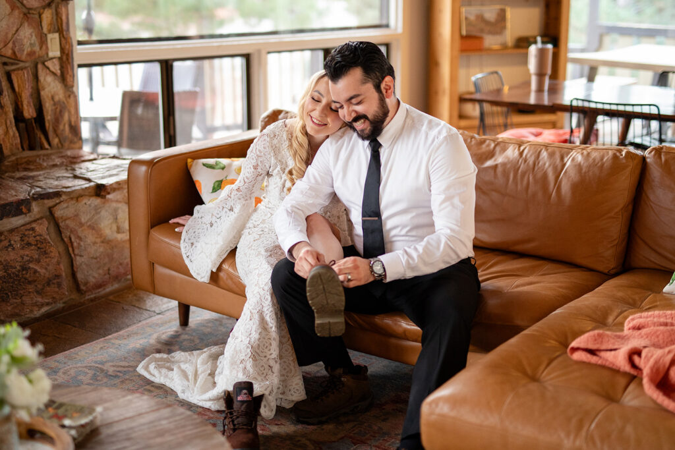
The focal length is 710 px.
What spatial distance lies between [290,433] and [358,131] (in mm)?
959

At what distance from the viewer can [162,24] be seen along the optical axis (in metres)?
4.22

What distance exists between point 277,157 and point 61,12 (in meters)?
1.65

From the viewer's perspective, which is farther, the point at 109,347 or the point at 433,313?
the point at 109,347

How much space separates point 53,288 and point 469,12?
395cm

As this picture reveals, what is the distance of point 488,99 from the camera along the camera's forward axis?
14.0ft

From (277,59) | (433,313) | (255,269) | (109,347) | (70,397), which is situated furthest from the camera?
(277,59)

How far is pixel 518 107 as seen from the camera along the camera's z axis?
418 cm

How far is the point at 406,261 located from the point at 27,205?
1.74 m

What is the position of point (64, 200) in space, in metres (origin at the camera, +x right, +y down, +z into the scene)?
(-1.20, -0.11, 3.12)

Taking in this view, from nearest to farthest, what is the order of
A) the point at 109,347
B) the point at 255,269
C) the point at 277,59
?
the point at 255,269, the point at 109,347, the point at 277,59

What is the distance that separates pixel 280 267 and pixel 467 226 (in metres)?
0.59

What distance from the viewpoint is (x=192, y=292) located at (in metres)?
2.71

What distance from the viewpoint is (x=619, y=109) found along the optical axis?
3.83 metres

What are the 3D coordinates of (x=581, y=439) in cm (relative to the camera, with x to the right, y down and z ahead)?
(49, 43, 142)

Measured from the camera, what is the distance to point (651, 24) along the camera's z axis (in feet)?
23.3

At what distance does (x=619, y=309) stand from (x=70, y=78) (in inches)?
110

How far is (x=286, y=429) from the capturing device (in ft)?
7.20

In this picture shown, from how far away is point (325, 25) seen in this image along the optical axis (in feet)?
17.1

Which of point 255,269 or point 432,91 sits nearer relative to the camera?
point 255,269

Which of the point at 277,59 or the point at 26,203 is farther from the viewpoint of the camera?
the point at 277,59

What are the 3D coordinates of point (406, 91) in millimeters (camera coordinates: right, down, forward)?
(549, -1062, 5668)

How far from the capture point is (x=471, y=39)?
219 inches
